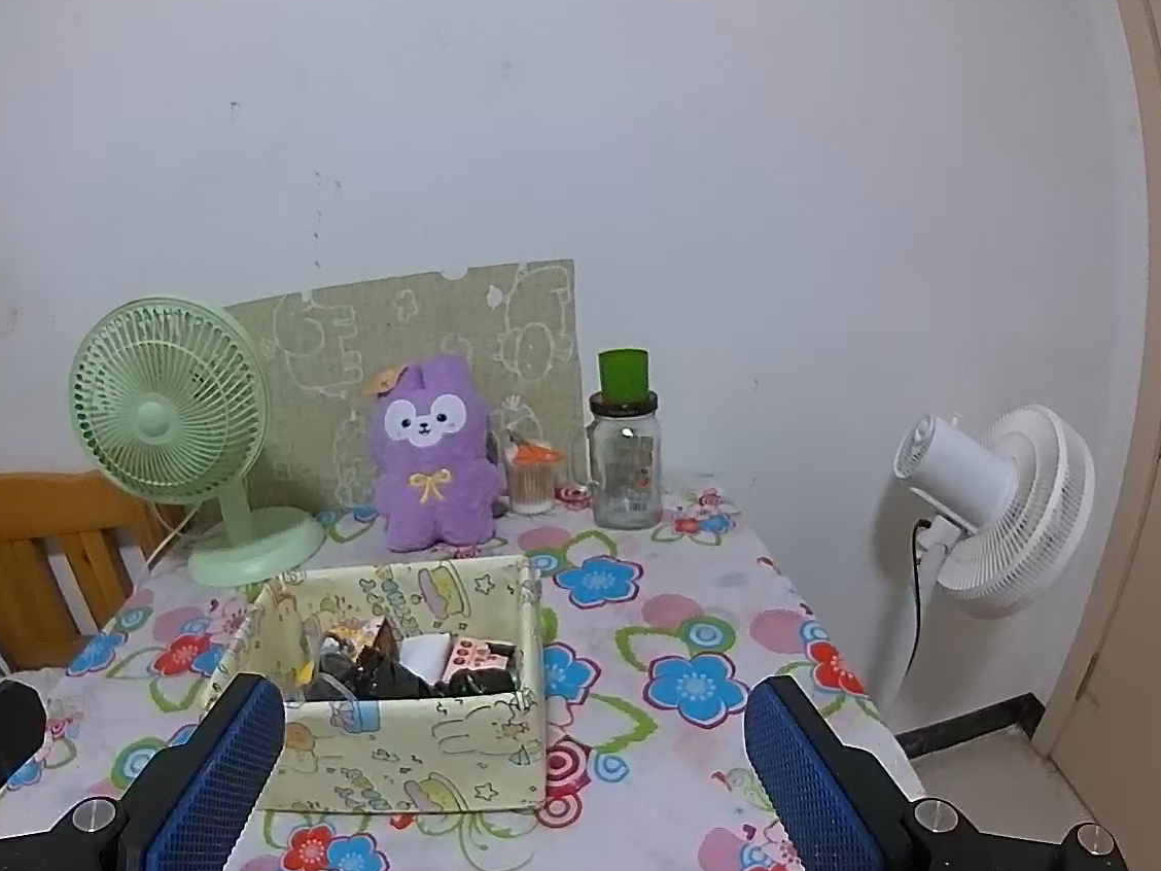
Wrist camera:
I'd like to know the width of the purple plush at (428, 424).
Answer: 12.9 cm
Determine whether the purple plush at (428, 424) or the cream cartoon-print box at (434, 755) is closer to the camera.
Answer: the cream cartoon-print box
